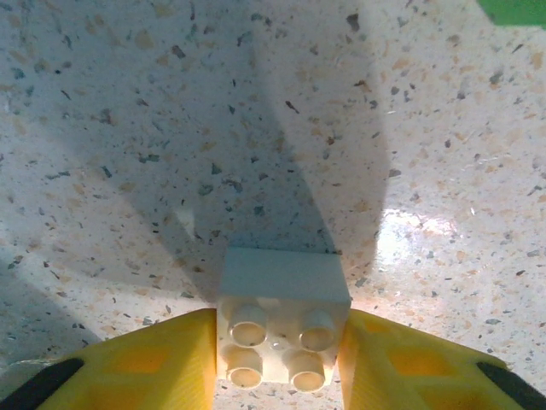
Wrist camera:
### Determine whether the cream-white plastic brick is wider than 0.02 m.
yes

